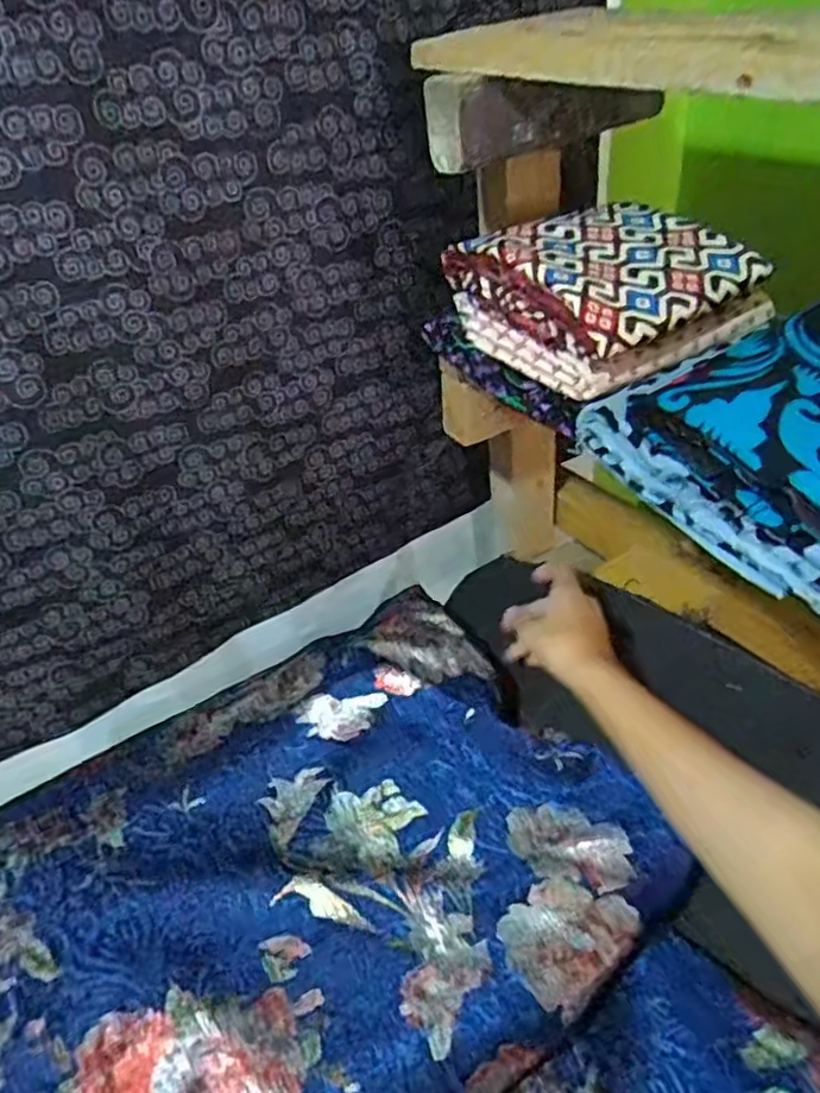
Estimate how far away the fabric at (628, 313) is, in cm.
52.7
